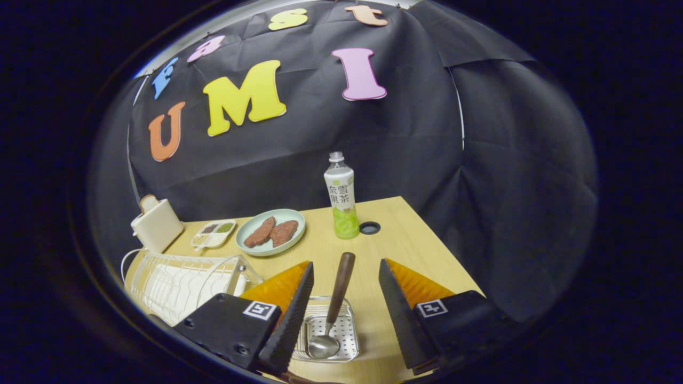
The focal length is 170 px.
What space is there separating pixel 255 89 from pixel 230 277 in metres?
0.654

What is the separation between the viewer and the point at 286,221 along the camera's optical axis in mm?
477

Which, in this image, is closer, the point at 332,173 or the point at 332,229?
the point at 332,173

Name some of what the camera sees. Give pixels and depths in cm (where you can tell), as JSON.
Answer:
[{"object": "pale wooden worktop", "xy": [405, 240], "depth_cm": 34.1}, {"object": "perforated steel basket", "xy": [344, 333]}]

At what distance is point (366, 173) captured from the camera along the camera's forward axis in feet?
2.064

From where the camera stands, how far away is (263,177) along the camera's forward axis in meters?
0.584

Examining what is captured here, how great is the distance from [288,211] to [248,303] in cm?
45.5

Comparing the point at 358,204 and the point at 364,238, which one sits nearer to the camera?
the point at 364,238

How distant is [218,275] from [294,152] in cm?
49.6

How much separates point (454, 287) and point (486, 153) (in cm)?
55.2

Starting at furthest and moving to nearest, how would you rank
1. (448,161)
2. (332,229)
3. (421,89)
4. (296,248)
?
(448,161), (421,89), (332,229), (296,248)

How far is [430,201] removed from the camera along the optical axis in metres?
0.698

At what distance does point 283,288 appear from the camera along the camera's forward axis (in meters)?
0.096

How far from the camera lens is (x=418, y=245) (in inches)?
12.51

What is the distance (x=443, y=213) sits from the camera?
2.373ft

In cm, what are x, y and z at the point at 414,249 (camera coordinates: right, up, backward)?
(13.5, -12.1, -30.6)

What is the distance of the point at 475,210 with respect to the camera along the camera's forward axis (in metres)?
0.560

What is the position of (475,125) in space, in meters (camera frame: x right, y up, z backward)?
(0.497, 0.316, -0.463)
